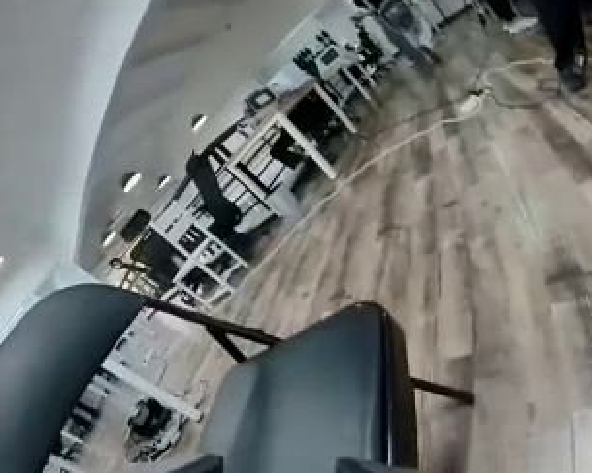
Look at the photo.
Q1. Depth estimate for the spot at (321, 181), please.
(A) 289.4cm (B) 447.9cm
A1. A

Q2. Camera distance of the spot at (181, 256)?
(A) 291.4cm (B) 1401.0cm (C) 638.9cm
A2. A

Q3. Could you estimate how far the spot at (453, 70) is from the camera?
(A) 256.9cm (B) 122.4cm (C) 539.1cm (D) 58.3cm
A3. A

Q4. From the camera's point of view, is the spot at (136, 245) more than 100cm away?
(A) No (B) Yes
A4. B

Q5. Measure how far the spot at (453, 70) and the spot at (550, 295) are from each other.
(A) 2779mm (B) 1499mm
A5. A

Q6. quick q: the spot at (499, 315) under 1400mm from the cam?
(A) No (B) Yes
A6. B

